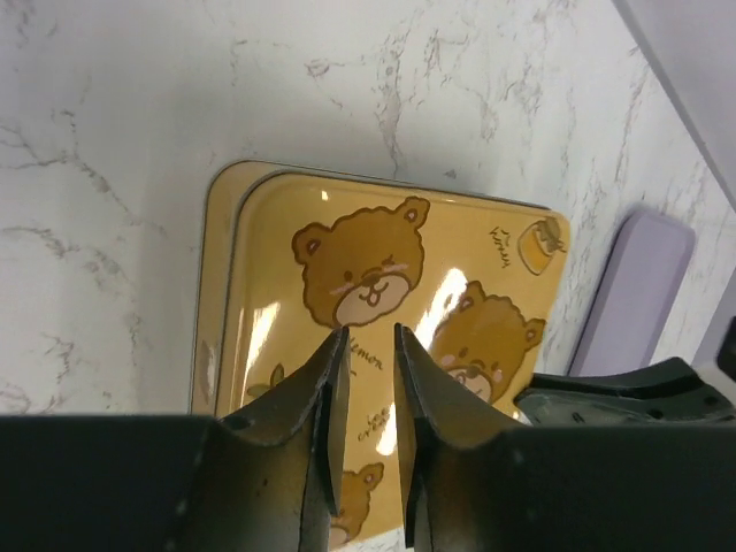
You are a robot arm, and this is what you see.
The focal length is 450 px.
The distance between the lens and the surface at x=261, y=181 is 15.7cm.
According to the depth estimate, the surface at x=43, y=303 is 17.1cm from the camera.
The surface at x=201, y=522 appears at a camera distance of 4.0cm.
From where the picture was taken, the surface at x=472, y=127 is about 28.3cm away.
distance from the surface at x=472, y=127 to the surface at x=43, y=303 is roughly 24.3cm
